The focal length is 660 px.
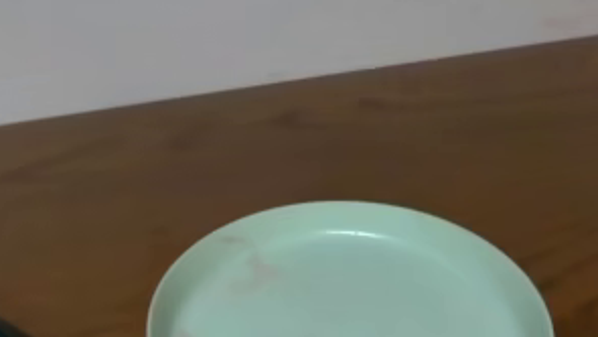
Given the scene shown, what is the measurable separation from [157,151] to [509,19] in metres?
0.360

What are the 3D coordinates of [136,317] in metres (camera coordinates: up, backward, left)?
(-0.083, -0.360, 0.091)

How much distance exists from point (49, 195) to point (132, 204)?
69 mm

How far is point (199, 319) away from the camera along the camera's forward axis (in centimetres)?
34.3

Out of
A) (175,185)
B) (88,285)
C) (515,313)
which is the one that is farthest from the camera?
(175,185)

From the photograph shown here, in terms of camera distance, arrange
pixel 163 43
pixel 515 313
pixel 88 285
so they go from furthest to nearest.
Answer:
pixel 163 43, pixel 88 285, pixel 515 313

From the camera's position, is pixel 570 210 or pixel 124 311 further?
pixel 570 210

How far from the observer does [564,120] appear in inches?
20.78

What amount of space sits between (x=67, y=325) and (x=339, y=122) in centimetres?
28.1

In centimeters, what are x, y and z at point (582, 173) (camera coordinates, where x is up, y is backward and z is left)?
(-0.3, -46.2, -19.0)

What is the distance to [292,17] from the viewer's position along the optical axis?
1.967ft

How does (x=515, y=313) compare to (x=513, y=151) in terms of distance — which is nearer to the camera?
(x=515, y=313)

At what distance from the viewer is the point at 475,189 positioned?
45.2 centimetres

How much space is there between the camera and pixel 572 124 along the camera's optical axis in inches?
20.61

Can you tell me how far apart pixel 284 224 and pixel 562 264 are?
0.516ft

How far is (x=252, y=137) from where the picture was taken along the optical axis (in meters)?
0.538

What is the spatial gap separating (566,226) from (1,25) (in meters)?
0.466

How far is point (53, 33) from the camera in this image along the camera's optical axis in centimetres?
56.0

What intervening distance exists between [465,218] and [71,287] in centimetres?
24.7

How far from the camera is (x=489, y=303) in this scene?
0.343 m

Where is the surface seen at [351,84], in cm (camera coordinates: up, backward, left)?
(7.8, -61.8, -4.7)

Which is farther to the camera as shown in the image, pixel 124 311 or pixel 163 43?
pixel 163 43

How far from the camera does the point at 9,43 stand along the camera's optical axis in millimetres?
555
